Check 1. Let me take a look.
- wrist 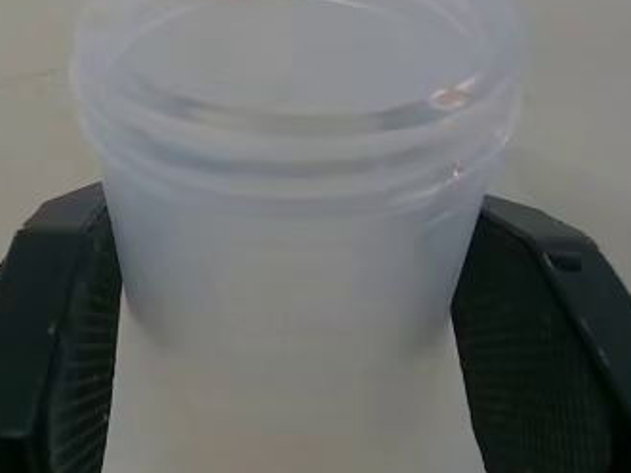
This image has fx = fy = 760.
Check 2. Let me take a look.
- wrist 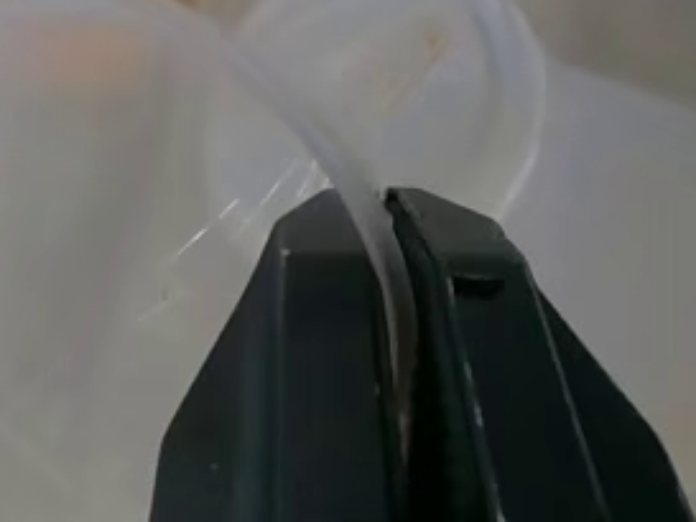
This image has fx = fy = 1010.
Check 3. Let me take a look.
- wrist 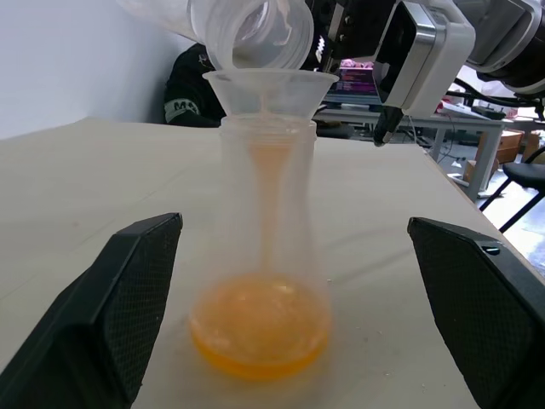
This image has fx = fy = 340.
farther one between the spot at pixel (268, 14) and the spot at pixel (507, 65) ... The spot at pixel (507, 65).
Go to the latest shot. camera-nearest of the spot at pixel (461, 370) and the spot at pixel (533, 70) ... The spot at pixel (461, 370).
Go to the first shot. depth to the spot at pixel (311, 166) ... 71 millimeters.
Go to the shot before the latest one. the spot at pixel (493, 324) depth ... 72 millimeters.
